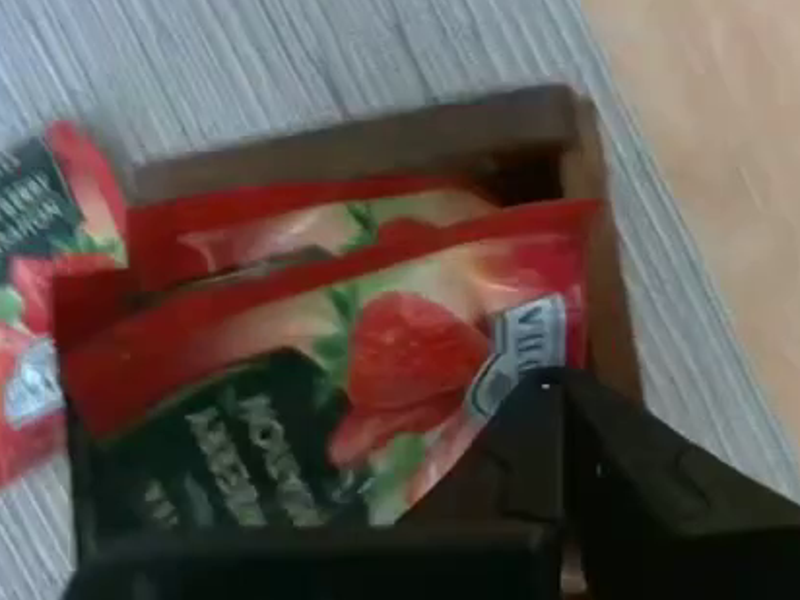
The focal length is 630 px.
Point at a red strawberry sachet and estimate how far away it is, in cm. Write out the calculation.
Position in the image: (321, 375)
Opposite edges: (84, 423), (583, 344)
Apparent size = sqrt((583 - 84)^2 + (423 - 344)^2) = 505 px
True size ≈ 7.7 cm
Depth = focal length * true size / apparent size = 630 * 7.7 / 505 = 9.6 cm
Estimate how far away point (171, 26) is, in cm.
15.7
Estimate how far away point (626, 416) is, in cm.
8.2
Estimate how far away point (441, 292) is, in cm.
9.7
